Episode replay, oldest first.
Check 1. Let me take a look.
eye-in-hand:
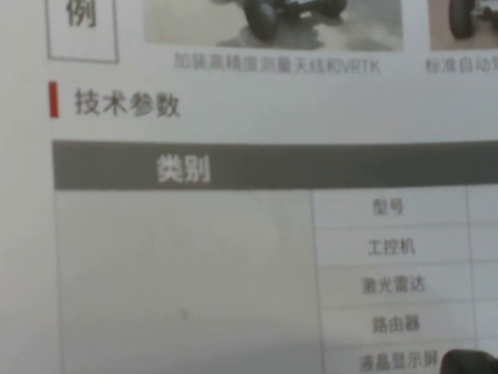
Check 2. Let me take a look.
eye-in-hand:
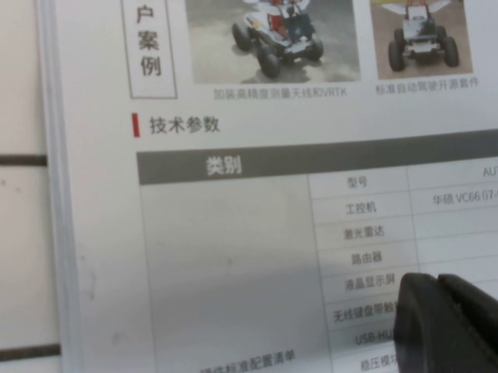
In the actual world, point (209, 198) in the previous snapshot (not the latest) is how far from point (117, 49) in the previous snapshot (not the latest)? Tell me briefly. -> 1.2 inches or so.
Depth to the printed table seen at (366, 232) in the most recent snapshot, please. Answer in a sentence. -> The camera is 5.4 inches from the printed table seen at (366, 232) in the most recent snapshot.
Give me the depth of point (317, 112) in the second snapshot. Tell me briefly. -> Maybe 5.4 inches.
